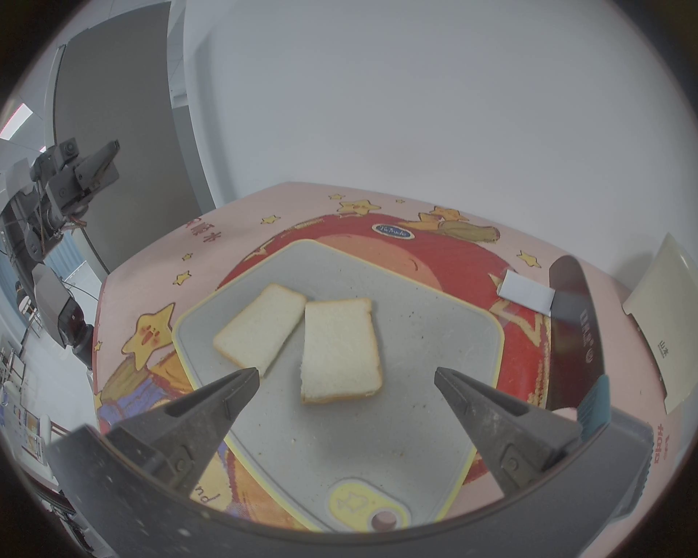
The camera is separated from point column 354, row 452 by 8.2 centimeters.
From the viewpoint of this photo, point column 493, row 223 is 29.7 centimeters away.
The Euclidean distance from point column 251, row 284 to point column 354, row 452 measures 17.7 centimeters.
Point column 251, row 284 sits 18.9 centimeters from the camera.
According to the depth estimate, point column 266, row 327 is 13.7 centimeters from the camera.
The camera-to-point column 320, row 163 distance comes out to 46.6 centimeters.
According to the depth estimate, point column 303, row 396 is 10.3 centimeters from the camera.
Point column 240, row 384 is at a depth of 7.7 centimeters.
